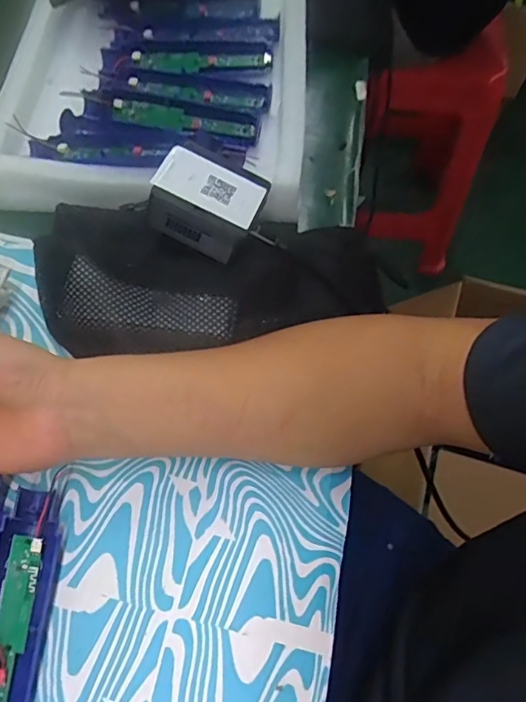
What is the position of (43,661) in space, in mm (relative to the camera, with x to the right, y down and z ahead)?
(-134, 191, 311)

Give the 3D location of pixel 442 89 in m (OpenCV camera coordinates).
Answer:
(0.351, -0.514, 1.144)

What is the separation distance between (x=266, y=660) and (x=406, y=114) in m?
1.20

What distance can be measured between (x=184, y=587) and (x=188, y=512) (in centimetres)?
4.9

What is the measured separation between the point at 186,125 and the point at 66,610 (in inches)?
16.78

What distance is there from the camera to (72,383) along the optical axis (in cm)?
31.5

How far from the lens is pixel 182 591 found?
34.1cm

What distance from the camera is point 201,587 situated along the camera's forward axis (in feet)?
1.12

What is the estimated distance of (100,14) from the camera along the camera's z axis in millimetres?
608

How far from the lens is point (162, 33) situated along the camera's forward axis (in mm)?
586

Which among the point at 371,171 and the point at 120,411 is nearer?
the point at 120,411

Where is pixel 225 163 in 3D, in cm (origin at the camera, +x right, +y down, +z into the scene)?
(-3.1, -14.8, 44.3)

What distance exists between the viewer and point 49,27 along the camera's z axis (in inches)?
22.33

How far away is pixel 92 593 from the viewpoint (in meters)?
0.34

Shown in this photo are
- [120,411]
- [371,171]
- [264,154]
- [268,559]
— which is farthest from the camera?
[371,171]

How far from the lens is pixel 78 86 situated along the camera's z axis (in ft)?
1.78

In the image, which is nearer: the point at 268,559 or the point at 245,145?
the point at 268,559

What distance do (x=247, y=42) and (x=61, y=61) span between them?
0.19 meters

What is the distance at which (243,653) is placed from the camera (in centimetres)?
32.5

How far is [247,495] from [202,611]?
81mm

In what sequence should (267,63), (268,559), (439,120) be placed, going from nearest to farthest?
(268,559)
(267,63)
(439,120)
